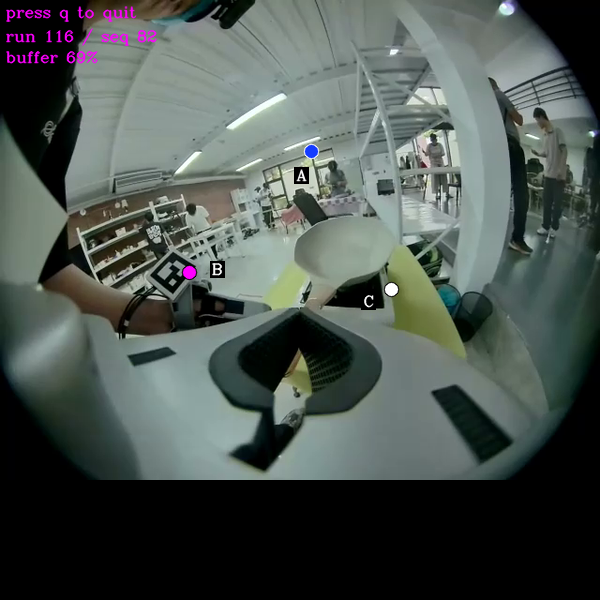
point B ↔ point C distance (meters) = 0.55
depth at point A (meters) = 4.53
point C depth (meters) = 0.42
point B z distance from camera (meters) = 0.17
